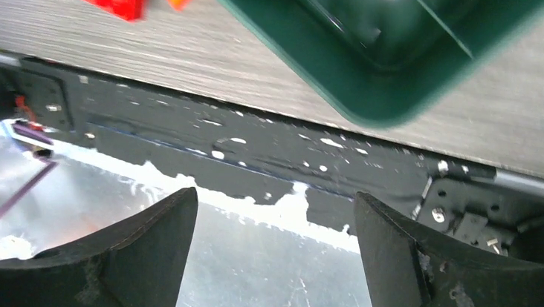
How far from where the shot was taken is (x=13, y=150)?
50.0cm

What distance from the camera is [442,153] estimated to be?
0.26 meters

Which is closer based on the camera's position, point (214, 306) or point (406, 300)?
point (406, 300)

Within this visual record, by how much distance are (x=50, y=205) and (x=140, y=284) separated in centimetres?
55.8

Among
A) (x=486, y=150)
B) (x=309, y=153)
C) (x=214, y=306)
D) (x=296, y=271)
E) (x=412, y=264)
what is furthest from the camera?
(x=214, y=306)

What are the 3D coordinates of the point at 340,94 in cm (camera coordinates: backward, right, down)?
(-18.4, 3.9, -3.4)

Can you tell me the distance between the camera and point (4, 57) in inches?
15.83

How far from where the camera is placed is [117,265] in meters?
0.08

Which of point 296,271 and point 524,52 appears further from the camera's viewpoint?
point 296,271

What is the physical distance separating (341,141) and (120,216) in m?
0.35

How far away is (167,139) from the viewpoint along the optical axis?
14.22 inches

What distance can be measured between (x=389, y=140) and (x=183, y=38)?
204 mm

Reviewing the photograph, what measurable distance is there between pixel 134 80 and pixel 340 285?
12.71 inches

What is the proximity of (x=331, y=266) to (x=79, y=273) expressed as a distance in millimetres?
330

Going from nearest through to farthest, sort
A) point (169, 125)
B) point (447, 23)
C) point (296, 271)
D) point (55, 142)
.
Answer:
point (447, 23), point (169, 125), point (296, 271), point (55, 142)

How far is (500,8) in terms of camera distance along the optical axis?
16.0cm

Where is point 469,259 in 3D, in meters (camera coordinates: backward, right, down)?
(-0.070, 0.044, 0.024)

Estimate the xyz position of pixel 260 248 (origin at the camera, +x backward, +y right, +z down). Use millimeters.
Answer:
(-387, -14, 115)

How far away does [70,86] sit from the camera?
1.248ft

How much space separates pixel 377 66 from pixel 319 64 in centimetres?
6.8

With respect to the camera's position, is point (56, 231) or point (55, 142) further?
point (56, 231)

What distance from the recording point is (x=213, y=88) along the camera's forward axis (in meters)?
0.31

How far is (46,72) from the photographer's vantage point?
38.3cm
